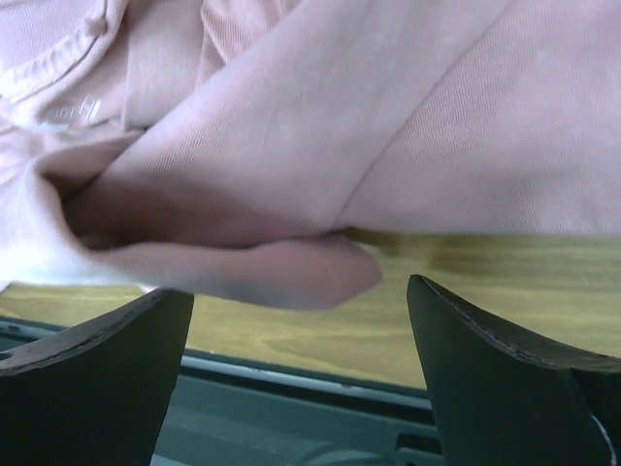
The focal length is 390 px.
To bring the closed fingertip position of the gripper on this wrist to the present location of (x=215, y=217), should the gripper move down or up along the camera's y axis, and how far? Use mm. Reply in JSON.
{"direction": "up", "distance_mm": 26}

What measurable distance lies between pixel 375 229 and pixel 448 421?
7.3cm

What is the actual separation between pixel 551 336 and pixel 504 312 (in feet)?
0.067

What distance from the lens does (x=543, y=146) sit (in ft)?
0.388

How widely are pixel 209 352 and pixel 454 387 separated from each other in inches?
7.39

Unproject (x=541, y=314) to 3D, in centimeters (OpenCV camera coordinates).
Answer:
(9.0, 3.1, 14.9)

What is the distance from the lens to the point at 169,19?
0.464 ft

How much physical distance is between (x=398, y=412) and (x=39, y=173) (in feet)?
0.657

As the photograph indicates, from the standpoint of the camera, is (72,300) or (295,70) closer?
(295,70)

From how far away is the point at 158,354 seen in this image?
0.375ft

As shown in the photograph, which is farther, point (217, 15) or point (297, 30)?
point (217, 15)

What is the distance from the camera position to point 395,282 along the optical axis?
167 mm

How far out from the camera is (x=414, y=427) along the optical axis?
218 mm

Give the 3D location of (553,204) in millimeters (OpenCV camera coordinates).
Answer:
(80, -10, 126)

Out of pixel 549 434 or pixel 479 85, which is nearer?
pixel 549 434

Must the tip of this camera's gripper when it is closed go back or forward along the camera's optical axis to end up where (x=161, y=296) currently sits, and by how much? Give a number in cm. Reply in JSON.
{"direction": "back", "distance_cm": 3.0}

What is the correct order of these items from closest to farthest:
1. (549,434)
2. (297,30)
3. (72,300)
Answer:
(549,434)
(297,30)
(72,300)

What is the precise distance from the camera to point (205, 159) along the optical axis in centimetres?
12.5

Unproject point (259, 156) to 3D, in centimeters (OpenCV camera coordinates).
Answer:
(-1.7, -2.6, 12.6)

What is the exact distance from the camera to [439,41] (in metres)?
0.114

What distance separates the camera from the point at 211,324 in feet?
0.776

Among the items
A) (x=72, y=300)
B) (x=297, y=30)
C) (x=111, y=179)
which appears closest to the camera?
(x=297, y=30)

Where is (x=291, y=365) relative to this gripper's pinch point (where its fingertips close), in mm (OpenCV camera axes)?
(-7, 57, 77)

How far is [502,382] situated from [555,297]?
0.286ft

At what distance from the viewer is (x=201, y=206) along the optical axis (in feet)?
0.450

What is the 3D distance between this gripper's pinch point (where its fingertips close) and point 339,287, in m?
0.017

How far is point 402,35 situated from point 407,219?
0.207 feet
